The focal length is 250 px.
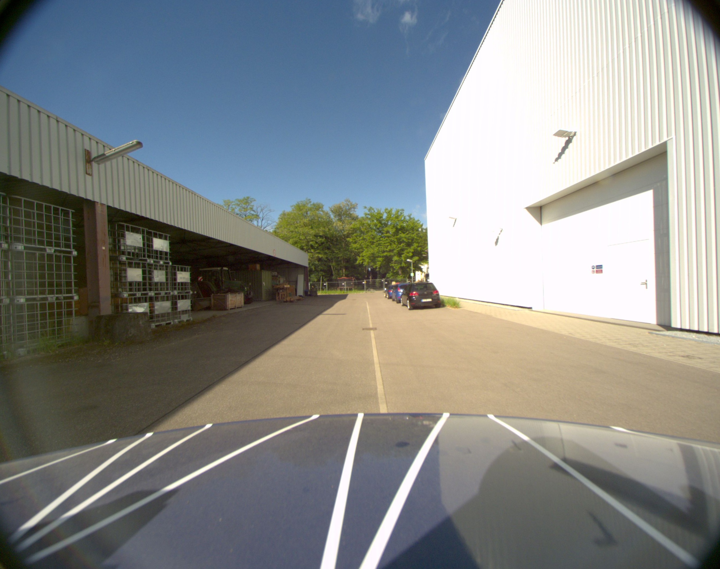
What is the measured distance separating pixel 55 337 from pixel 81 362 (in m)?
1.53

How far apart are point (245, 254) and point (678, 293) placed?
92.0ft

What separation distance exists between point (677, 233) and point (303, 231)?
3863 cm

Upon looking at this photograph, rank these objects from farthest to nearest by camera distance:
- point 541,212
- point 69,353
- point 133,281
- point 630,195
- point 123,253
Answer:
point 541,212 > point 123,253 > point 133,281 > point 630,195 > point 69,353

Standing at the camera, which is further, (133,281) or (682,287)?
(133,281)

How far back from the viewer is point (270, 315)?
13549 millimetres

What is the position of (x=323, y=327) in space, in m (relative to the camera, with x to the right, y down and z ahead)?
(-1.46, 1.55, 9.67)

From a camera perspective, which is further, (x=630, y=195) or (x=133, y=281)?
(x=133, y=281)

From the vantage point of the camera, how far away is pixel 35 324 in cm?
642

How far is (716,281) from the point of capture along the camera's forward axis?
196 inches

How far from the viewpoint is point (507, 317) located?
997 cm

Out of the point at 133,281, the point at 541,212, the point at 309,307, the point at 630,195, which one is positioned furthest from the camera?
the point at 309,307

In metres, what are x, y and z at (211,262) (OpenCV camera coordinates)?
(-17.31, -2.89, 29.16)

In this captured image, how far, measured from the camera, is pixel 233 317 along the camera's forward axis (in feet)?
42.6

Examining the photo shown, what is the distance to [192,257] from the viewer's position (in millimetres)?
25772

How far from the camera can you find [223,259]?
1125 inches

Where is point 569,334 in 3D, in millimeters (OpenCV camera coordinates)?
(5532, 1257, 6728)

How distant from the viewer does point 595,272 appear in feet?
27.5

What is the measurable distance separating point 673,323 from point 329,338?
27.4 feet

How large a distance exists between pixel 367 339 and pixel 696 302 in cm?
739

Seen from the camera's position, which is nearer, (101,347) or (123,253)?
(101,347)

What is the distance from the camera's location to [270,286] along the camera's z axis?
24889mm

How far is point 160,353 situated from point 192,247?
706 inches
